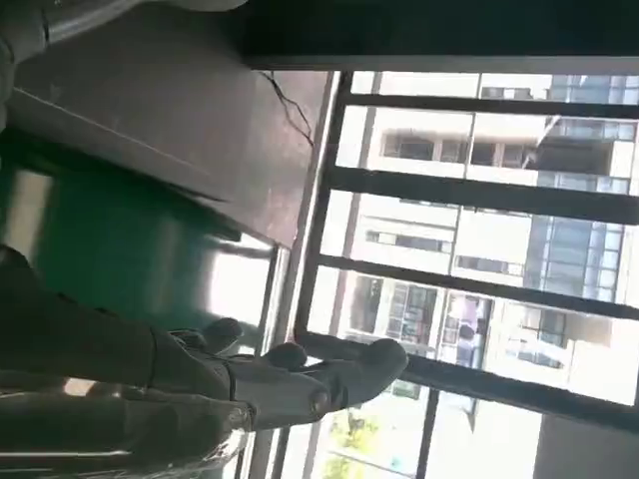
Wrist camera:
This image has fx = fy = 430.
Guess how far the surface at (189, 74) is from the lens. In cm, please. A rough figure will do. 35 cm, roughly.
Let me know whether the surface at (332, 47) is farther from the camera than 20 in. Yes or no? no
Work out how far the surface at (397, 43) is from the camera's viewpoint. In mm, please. It's roughly 377 mm from the lens.
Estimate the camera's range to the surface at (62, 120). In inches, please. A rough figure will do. Approximately 9 in.
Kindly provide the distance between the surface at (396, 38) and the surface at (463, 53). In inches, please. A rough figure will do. 2 in
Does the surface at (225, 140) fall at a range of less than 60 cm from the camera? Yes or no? yes
